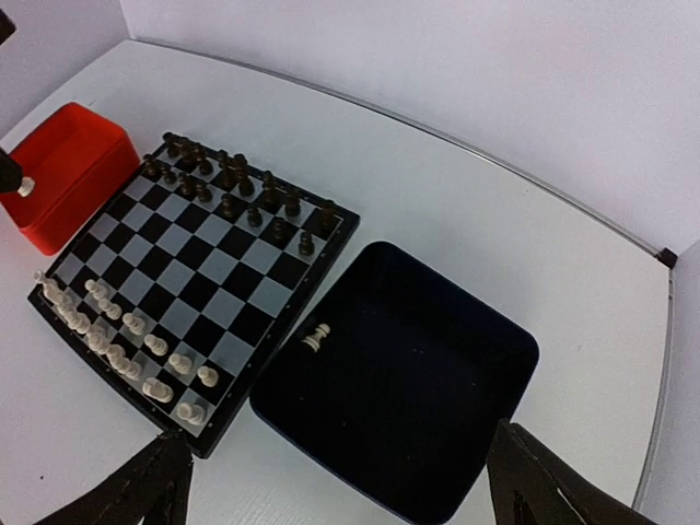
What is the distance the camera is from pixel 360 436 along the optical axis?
30.1cm

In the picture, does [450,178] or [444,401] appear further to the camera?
[450,178]

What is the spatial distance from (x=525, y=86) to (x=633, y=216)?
0.822 feet

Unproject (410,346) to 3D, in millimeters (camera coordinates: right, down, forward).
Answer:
(65, 78, 344)

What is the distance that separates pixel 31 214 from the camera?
398 mm

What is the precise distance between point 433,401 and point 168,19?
2.571 feet

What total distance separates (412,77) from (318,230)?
26.9 cm

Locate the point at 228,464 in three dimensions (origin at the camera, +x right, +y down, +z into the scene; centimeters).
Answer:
(-9.9, 17.4, 28.4)

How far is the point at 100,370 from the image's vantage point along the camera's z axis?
0.984ft

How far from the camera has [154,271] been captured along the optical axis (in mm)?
353

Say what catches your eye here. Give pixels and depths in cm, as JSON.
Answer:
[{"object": "blue tray", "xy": [438, 438], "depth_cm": 30.2}]

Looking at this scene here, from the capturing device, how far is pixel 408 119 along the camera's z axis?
20.81 inches

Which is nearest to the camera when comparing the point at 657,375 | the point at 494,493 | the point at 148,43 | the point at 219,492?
the point at 494,493

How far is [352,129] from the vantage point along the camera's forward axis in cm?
48.5

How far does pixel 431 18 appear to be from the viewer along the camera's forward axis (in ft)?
1.270

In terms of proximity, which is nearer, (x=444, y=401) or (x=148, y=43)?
(x=444, y=401)

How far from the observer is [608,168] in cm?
40.9

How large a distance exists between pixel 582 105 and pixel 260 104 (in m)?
0.437
